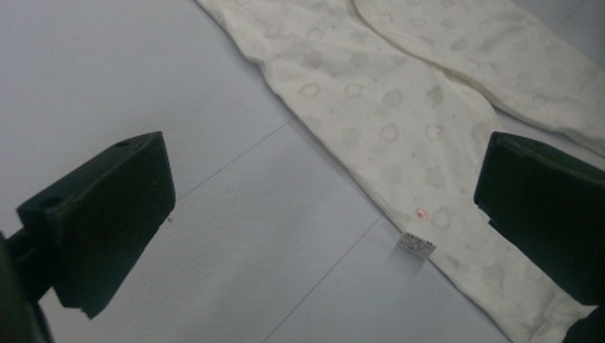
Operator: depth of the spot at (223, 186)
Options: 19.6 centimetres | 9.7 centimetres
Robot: 19.6 centimetres
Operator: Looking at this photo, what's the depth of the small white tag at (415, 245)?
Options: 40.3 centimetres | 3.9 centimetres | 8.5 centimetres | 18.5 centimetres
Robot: 18.5 centimetres
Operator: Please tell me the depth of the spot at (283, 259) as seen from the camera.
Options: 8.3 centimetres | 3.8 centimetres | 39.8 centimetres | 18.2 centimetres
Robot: 18.2 centimetres
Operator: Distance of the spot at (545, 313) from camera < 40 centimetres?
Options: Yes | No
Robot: Yes
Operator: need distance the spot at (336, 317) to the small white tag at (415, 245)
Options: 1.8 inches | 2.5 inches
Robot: 2.5 inches
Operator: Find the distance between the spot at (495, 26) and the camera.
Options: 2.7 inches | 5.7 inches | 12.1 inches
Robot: 12.1 inches
